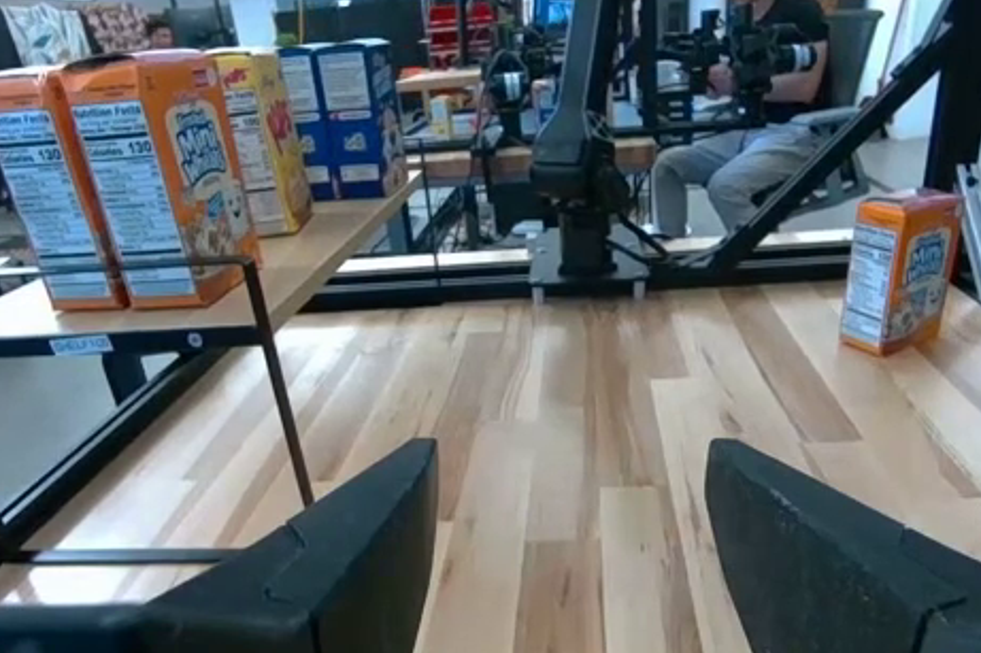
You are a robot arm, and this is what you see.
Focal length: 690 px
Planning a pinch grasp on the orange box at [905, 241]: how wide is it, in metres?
0.079 metres
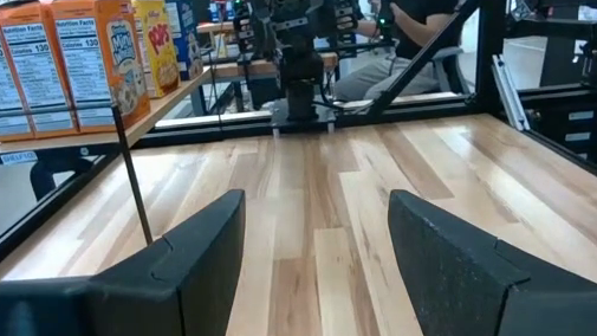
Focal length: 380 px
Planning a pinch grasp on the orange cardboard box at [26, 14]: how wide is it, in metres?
0.044 metres
